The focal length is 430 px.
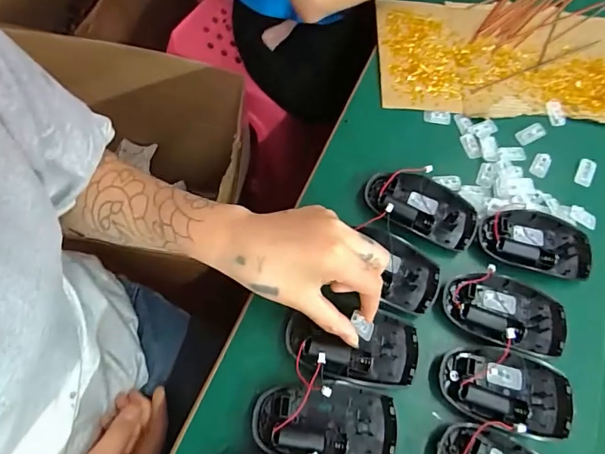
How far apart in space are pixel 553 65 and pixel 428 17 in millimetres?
157

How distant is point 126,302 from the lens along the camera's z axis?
461 millimetres

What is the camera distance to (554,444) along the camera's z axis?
359 mm

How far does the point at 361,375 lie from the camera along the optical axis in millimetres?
327

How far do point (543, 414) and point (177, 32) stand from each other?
0.854 meters

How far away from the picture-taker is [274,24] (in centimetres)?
68.5

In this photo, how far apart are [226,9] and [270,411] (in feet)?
2.654

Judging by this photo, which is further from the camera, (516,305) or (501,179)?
(501,179)

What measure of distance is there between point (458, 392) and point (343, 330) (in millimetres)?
102

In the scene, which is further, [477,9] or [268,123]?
[268,123]

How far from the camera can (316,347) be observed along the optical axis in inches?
13.06

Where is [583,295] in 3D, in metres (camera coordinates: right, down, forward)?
(0.270, 0.066, 0.403)

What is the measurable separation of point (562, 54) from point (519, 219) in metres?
0.249

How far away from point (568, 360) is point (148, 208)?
1.298 feet

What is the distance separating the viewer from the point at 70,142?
1.020 ft

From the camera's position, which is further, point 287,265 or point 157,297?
point 157,297

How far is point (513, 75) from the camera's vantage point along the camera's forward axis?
0.487 metres

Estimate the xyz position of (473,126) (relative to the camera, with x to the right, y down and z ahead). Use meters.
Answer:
(0.183, -0.106, 0.451)

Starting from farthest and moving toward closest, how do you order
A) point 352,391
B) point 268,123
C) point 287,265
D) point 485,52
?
point 268,123 > point 485,52 > point 352,391 > point 287,265

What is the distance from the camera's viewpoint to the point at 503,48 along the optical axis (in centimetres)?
50.5

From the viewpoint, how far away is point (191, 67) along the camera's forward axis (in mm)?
700

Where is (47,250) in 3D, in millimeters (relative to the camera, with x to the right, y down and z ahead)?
(-166, 15, 283)

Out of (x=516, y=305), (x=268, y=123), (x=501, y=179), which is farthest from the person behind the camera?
(x=268, y=123)
